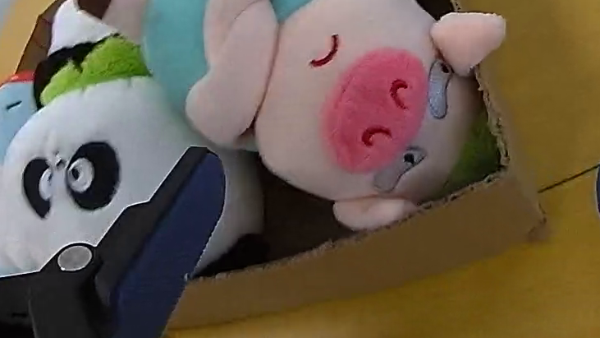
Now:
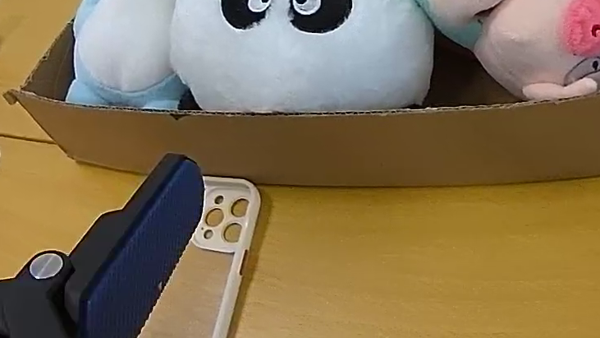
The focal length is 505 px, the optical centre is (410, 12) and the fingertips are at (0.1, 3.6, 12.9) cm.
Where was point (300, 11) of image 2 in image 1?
[76, 189]
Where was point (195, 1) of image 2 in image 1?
[10, 193]
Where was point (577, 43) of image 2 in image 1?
[349, 164]
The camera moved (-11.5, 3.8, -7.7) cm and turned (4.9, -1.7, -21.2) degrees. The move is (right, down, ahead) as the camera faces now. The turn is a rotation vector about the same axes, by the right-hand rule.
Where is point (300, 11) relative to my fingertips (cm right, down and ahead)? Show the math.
Same point in image 1: (76, 189)
Lens distortion: too large to triangulate
Depth by eye ≈ 26.5 cm
Right of the camera = (x - centre x) · depth / focal length = (300 - 410) · 26.5 / 505 = -5.8 cm
Down from the camera = (y - centre y) · depth / focal length = (11 - 12) · 26.5 / 505 = -0.1 cm
Offset = (right, down, depth) - fingertips = (-5.8, -0.1, 26.5) - (0.1, 3.6, 12.9) = (-5.9, -3.7, 13.6) cm
Would closing now pinch that exact spot? no
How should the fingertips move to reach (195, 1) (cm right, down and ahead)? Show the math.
Same point in image 1: (10, 193)
Lens distortion: too large to triangulate
Depth by eye ≈ 27.9 cm
Right of the camera ≈ -12.7 cm
Down from the camera ≈ -0.6 cm
Offset = (right, down, depth) - fingertips = (-12.7, -0.6, 27.9) - (0.1, 3.6, 12.9) = (-12.8, -4.2, 15.0) cm
Would closing now pinch that exact spot? no
